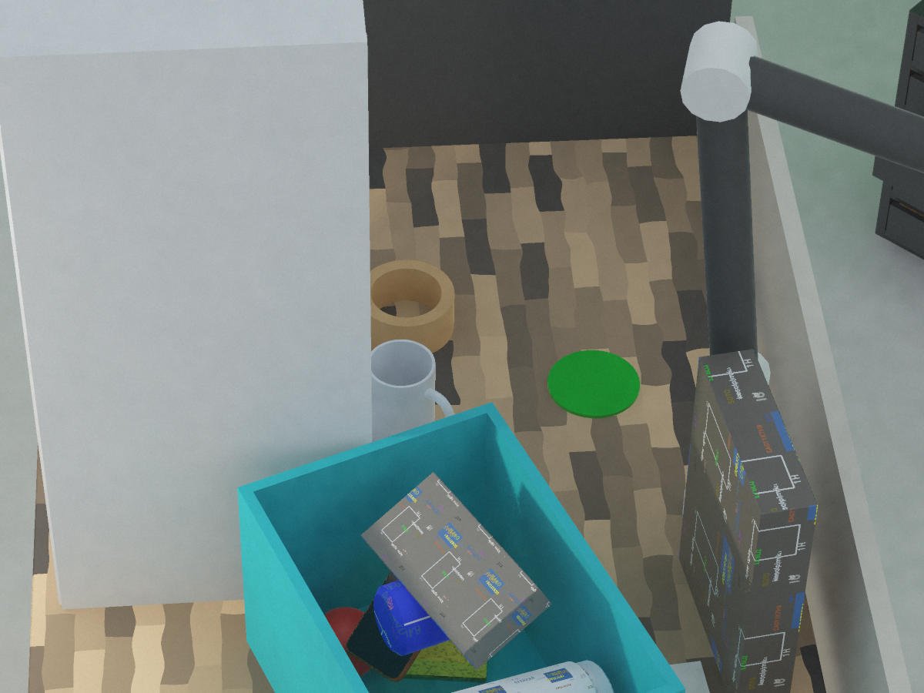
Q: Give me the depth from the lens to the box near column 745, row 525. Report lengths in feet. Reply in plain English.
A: The range from the camera to the box near column 745, row 525 is 8.6 feet.
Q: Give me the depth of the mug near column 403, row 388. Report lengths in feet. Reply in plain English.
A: The range from the camera to the mug near column 403, row 388 is 9.6 feet.
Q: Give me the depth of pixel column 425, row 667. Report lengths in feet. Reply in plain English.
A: The range from the camera to pixel column 425, row 667 is 9.1 feet.
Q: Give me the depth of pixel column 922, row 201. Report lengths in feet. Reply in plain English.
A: The range from the camera to pixel column 922, row 201 is 14.2 feet.
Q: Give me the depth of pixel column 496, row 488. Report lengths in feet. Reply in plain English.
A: The range from the camera to pixel column 496, row 488 is 9.1 feet.
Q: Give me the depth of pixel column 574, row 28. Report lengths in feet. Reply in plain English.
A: The range from the camera to pixel column 574, row 28 is 10.6 feet.
